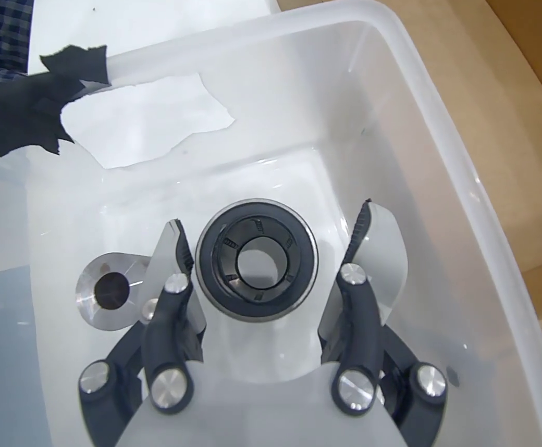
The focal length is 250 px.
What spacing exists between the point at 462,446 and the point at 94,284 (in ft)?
0.656

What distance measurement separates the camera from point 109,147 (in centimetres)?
12.7

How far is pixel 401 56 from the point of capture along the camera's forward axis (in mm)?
90

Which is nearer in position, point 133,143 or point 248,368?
point 133,143

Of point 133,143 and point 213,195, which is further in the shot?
point 213,195

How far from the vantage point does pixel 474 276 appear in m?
0.082

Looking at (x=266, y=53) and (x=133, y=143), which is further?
(x=133, y=143)

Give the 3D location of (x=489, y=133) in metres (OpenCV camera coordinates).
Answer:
(0.173, -0.072, 0.185)

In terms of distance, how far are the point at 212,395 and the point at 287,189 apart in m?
0.142

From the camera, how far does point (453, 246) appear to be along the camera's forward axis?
3.49 inches

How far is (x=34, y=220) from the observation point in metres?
0.178

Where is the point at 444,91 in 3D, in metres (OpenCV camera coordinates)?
(0.141, -0.108, 0.192)

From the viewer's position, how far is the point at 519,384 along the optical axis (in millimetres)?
73

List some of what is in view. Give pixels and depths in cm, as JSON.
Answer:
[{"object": "metal disc", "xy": [106, 292], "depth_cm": 12.3}, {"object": "bearing", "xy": [257, 266], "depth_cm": 16.9}, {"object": "bin", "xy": [418, 108], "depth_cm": 8.8}]

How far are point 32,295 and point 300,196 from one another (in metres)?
0.203

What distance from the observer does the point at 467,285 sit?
0.285 feet

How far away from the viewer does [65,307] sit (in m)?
0.168

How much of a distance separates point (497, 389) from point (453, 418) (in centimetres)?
4.9
